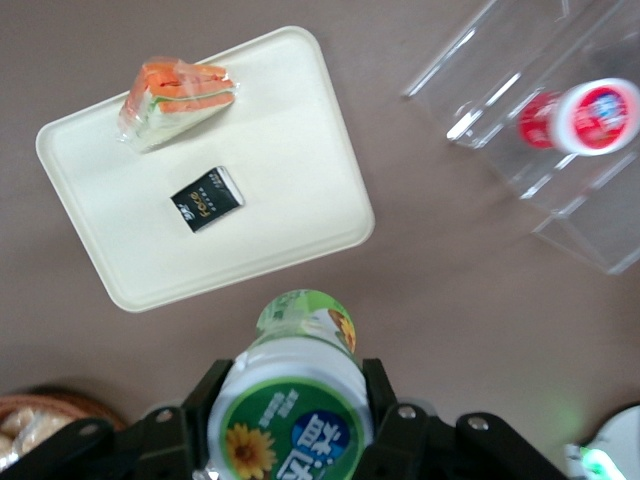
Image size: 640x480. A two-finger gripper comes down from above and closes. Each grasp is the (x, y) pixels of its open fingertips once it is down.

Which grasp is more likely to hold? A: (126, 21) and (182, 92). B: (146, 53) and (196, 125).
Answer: B

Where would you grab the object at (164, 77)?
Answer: [[136, 55], [172, 140]]

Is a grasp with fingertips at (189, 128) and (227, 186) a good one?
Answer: No

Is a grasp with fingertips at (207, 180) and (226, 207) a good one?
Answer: No

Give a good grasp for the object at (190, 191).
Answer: [[193, 172], [226, 223]]

